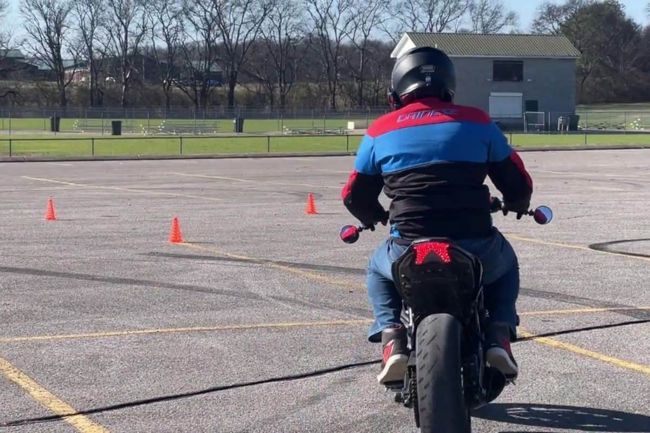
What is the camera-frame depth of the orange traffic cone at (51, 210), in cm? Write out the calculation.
Edge pixels: (50, 197), (50, 220)
Physical size across the view ≈ 38.3 cm
Size in the image = 220 - 197 = 23 px
Focal length ≈ 970 px
Distance = focal length · physical size / size in the image = 970 · 38.3 / 23 = 1615.3 cm
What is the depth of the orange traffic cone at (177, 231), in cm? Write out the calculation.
Edge pixels: (176, 216), (176, 243)
Physical size across the view ≈ 36.5 cm
Size in the image = 243 - 216 = 27 px
Distance = focal length · physical size / size in the image = 970 · 36.5 / 27 = 1311.3 cm
